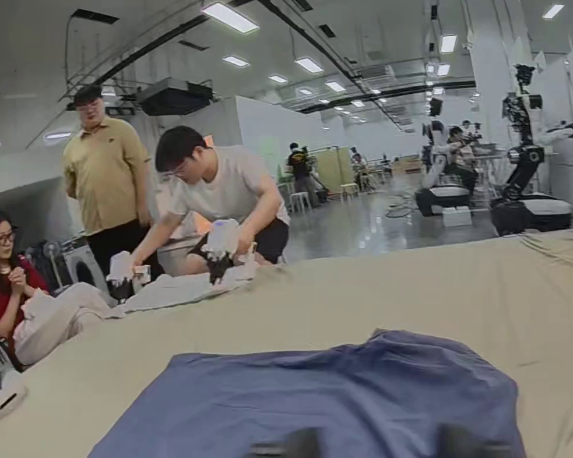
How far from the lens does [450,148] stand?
3756 millimetres

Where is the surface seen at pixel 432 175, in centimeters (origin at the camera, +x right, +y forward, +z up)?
(185.6, 402.6, 74.9)

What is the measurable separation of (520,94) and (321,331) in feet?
8.76

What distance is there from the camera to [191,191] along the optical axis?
163.1 cm

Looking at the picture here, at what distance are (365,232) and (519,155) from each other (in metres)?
2.08

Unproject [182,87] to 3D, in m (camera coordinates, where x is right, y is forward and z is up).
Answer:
(-2.346, 6.684, 3.022)

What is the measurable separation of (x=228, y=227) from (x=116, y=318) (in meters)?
0.60

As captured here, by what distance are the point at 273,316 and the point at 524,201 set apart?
2398mm

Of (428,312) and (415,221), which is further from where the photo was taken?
(415,221)

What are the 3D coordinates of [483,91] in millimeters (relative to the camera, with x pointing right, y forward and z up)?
(3212, 4817, 2570)

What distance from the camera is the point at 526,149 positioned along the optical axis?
2.18 metres

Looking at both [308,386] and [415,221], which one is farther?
[415,221]

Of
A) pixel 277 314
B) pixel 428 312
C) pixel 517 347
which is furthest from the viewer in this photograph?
pixel 277 314

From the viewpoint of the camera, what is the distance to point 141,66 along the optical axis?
267.39 inches

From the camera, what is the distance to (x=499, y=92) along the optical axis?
15.286 feet

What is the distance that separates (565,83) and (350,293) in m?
3.49

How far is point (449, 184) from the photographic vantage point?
4.01 meters

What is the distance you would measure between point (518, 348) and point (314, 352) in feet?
1.17

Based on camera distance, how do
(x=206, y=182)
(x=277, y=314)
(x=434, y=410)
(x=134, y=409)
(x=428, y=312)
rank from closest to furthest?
(x=434, y=410) < (x=134, y=409) < (x=428, y=312) < (x=277, y=314) < (x=206, y=182)

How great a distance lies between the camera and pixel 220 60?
722.2 cm

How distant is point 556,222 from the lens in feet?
6.57

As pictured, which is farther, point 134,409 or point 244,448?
point 134,409

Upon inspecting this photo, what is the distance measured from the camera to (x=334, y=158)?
22.569 ft
